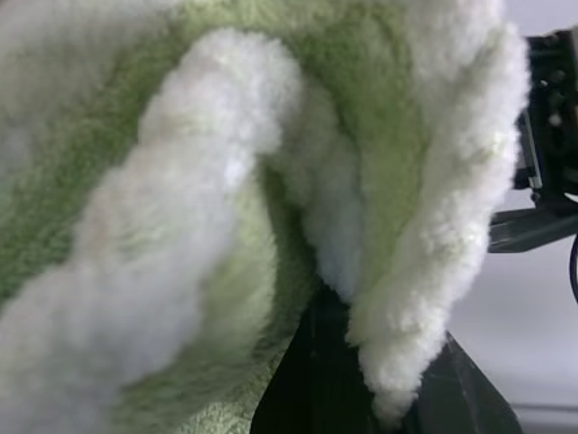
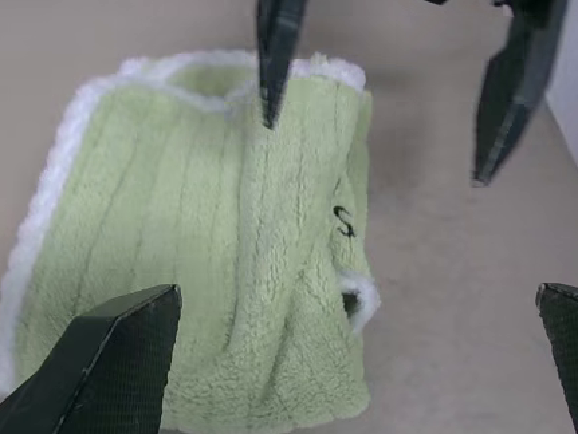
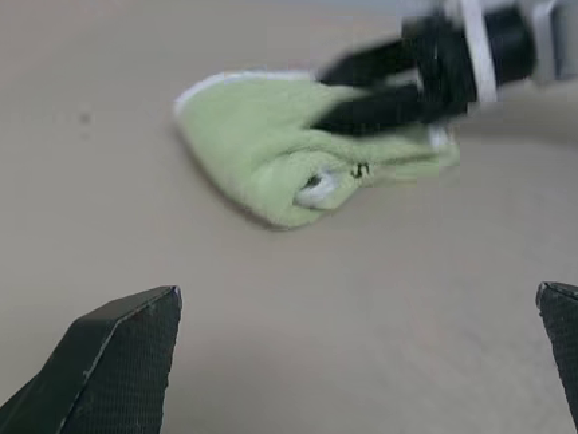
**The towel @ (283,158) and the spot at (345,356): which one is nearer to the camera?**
spot at (345,356)

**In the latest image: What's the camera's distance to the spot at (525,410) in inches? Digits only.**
8.0

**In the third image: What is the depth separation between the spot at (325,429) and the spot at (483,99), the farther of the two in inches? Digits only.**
4.2

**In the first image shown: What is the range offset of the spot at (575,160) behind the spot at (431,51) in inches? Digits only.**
5.5

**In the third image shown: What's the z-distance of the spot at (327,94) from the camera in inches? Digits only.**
13.2

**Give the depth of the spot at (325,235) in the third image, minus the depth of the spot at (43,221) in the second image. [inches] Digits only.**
3.8

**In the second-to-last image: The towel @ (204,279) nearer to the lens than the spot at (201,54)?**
Yes.

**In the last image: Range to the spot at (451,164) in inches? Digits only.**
13.7

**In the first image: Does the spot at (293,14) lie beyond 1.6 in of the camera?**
Yes.

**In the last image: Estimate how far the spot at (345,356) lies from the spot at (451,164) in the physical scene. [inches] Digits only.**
6.9

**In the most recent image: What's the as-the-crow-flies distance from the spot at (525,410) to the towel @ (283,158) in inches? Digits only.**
7.0

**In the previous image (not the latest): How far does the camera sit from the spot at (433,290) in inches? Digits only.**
7.9

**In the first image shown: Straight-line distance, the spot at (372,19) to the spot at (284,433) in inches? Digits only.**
2.0

